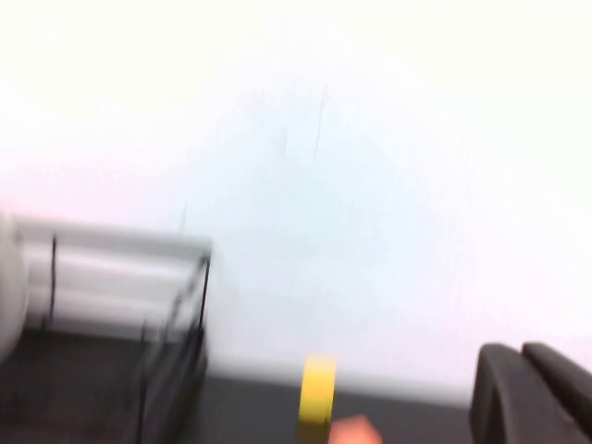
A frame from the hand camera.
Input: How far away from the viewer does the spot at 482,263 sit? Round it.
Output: 26 in
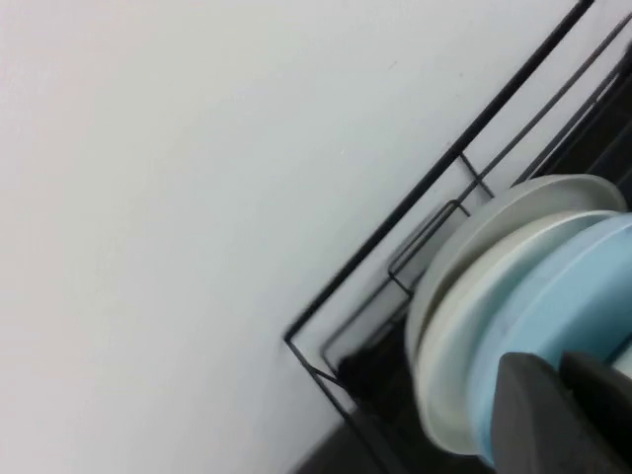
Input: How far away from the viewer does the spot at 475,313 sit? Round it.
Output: 15 in
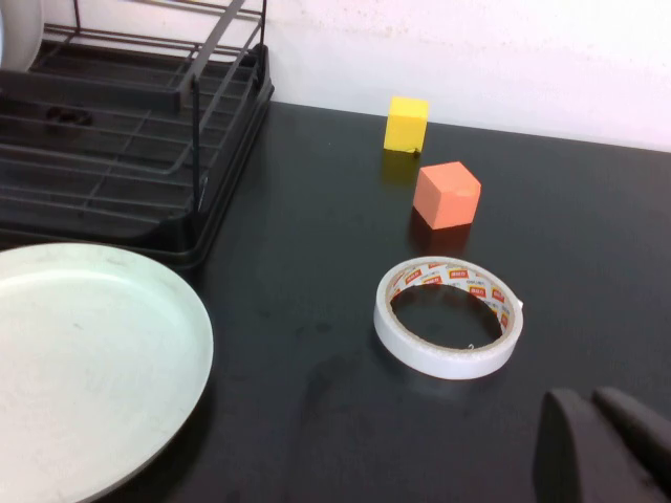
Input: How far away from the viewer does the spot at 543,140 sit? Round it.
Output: 25 in
